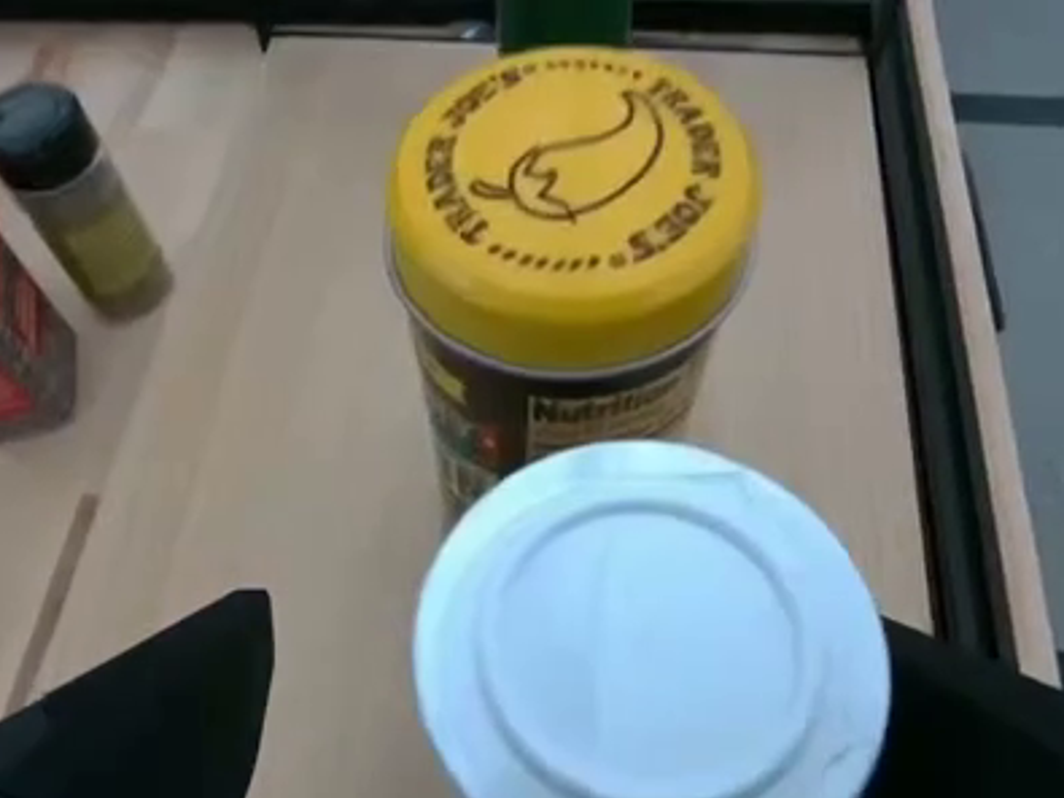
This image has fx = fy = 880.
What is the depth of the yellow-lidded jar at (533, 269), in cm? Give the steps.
Actual size ≈ 4.5 cm
Opposite edges: (406, 301), (759, 213)
Size in pixels = √((759 - 406)² + (301 - 213)²) = 364 px
Distance = focal length · actual size / size in pixels = 880 · 4.5 / 364 = 10.9 cm
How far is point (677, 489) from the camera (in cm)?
8.7
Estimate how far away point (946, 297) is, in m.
0.391
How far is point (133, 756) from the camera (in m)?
0.070
